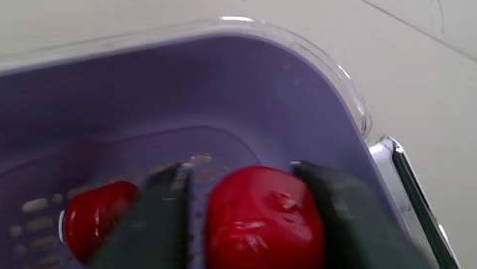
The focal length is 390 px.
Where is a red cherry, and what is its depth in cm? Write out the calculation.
Position in the image: (265, 248)
Edge pixels: (207, 246), (324, 246)
Apparent size = 324 - 207 = 117 px
True size: about 2.2 cm
Distance = focal length * true size / apparent size = 390 * 2.2 / 117 = 7.3 cm
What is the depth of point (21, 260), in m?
0.146
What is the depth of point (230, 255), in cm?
7.0
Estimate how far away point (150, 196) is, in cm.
7.7
